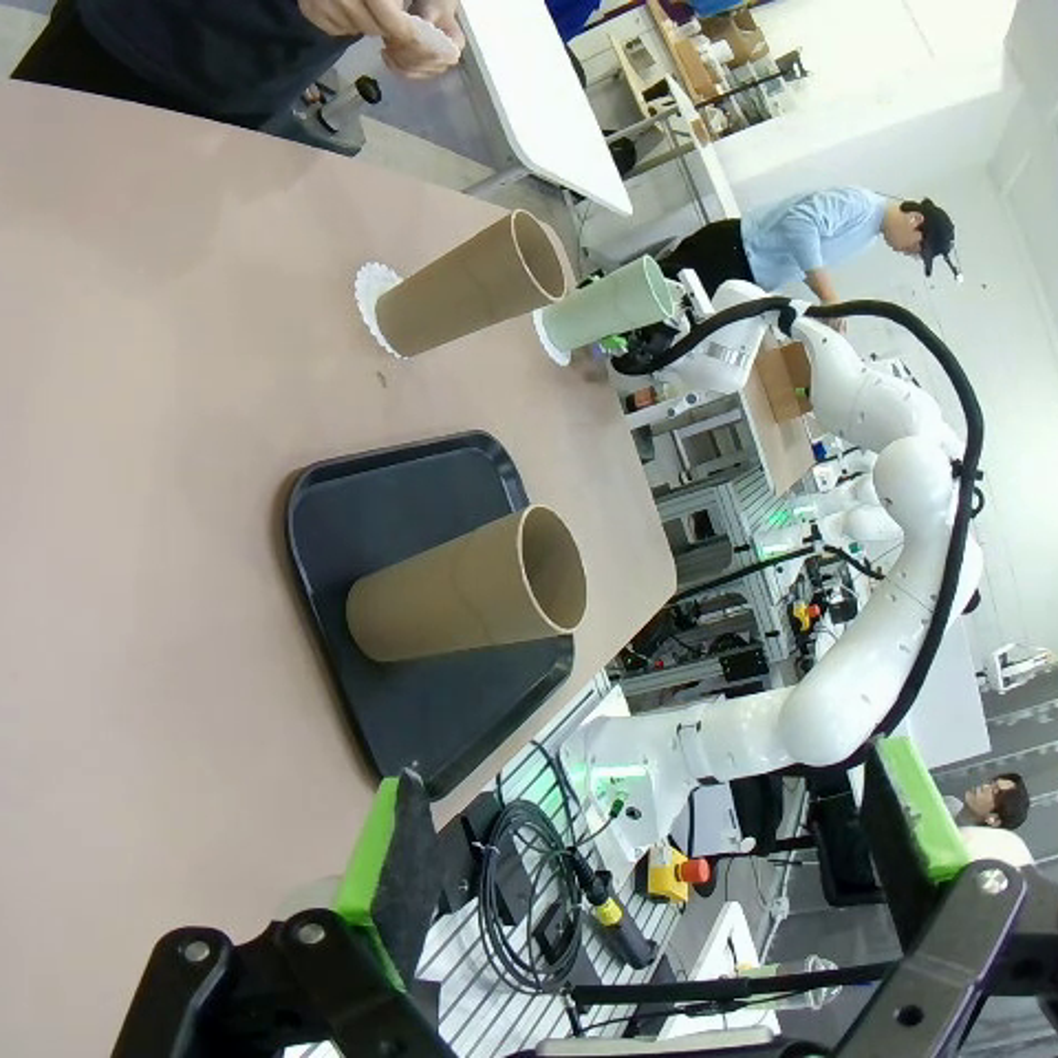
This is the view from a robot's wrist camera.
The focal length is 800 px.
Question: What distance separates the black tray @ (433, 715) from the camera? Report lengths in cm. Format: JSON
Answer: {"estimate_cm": 61.3}

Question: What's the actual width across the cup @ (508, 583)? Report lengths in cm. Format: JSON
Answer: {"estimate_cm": 7.1}

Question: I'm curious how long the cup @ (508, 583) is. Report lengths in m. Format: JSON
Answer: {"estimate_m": 0.172}

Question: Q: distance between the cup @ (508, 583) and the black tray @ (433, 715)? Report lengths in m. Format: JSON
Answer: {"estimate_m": 0.186}

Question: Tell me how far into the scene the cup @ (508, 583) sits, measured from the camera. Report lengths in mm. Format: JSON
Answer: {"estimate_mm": 486}

